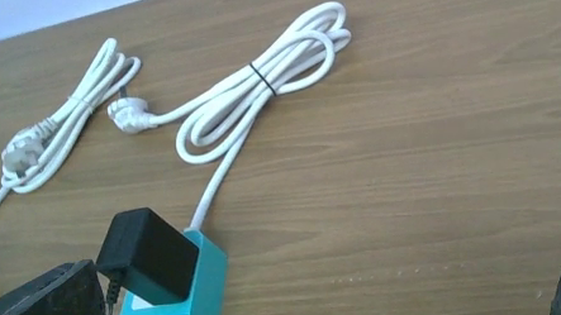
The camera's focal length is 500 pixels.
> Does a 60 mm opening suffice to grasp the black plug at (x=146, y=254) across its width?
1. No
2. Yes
2
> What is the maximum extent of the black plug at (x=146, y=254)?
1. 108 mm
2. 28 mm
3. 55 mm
3
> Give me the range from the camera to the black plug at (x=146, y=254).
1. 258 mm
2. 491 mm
1
